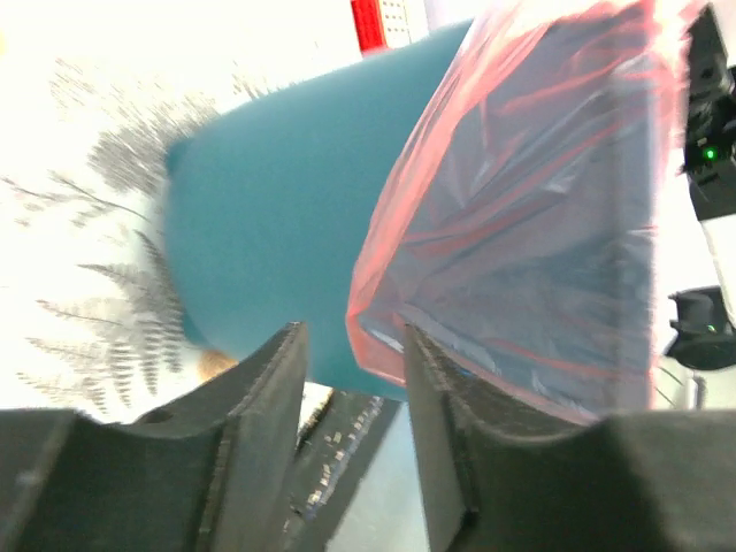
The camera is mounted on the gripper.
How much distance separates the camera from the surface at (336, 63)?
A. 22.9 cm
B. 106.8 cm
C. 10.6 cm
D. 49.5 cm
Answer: D
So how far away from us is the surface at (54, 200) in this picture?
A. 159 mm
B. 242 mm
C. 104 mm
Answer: B
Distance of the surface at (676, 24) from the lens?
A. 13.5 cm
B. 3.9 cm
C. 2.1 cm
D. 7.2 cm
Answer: A
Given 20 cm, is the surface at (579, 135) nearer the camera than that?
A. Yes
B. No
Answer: A
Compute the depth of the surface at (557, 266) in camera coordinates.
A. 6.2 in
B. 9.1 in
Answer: A
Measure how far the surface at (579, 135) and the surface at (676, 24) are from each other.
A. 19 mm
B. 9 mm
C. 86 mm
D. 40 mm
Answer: D
